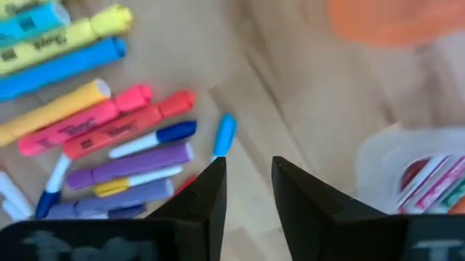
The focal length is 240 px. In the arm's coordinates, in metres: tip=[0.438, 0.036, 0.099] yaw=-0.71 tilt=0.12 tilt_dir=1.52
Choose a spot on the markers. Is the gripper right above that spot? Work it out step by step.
Markers: at (109, 138)
Where the gripper would land: (252, 120)
Offset right in the image: about -0.120 m
Offset up in the image: about -0.012 m
Image right, in the arm's axes = (cos(yaw), sin(yaw)) = (cos(-0.71), sin(-0.71)) = (0.758, -0.652)
Image up, in the arm's axes = (-sin(yaw), cos(yaw)) = (0.652, 0.758)
Move = offset right * image right + offset up * image up = -0.120 * (0.758, -0.652) + (-0.012) * (0.652, 0.758) = (-0.099, 0.069) m
Target = tip + move = (0.438, 0.036) + (-0.099, 0.069) = (0.339, 0.105) m
Length of the move = sqrt((-0.099)^2 + 0.069^2) = 0.121 m
Lined up (within 0.02 m)? 0.121 >= 0.02, so no
